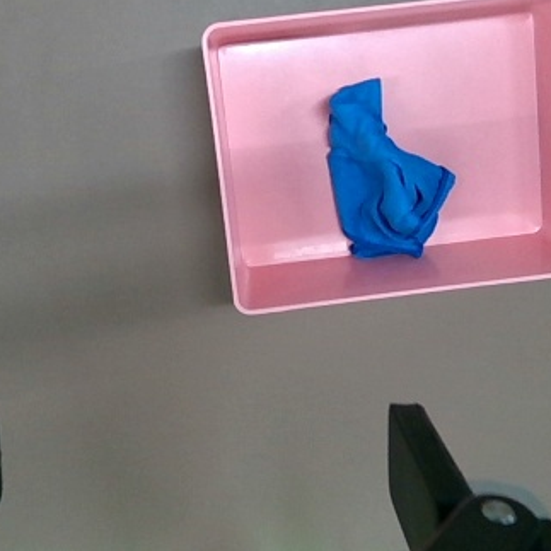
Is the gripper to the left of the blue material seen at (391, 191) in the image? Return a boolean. true
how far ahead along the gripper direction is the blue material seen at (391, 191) around 40.0 cm
